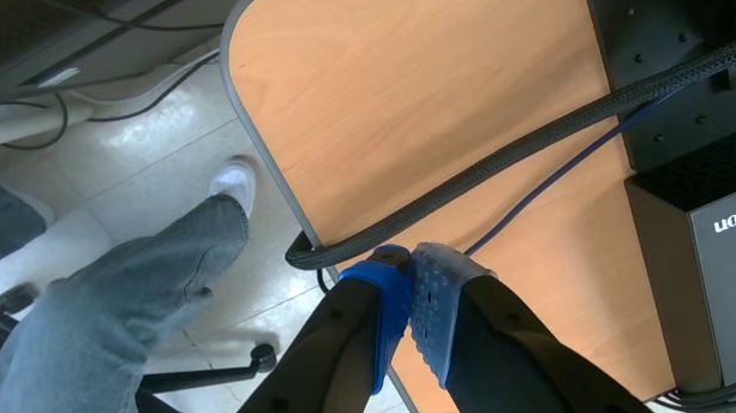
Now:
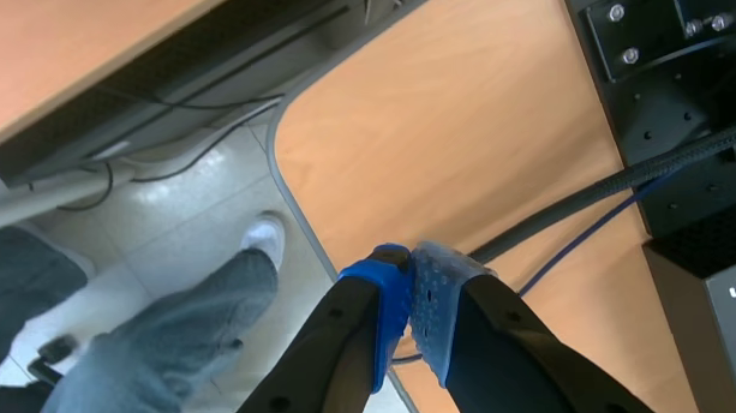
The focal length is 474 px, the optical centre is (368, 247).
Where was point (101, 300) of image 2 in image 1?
[62, 247]
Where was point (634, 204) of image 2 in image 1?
[619, 136]
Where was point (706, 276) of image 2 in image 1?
[691, 210]
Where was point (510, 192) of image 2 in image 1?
[488, 119]
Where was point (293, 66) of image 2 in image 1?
out of view
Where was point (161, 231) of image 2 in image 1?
[124, 175]
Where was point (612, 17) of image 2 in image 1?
out of view
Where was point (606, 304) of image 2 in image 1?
[584, 243]
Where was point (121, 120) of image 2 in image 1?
[63, 38]
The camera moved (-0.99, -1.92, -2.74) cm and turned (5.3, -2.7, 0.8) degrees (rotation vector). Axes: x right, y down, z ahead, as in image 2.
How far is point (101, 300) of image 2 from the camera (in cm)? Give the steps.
In image 1: (62, 247)
Lens distortion: small
Corrected for the turn = (62, 247) rotated by (-5.3, 2.7, -0.8) degrees = (92, 294)
Shift in x = 92 - 101 = -9 px, too small to triangulate
Depth by eye: about 121.9 cm
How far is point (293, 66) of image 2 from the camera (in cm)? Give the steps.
In image 1: out of view, so can't triangulate
Depth by eye: about 74.5 cm
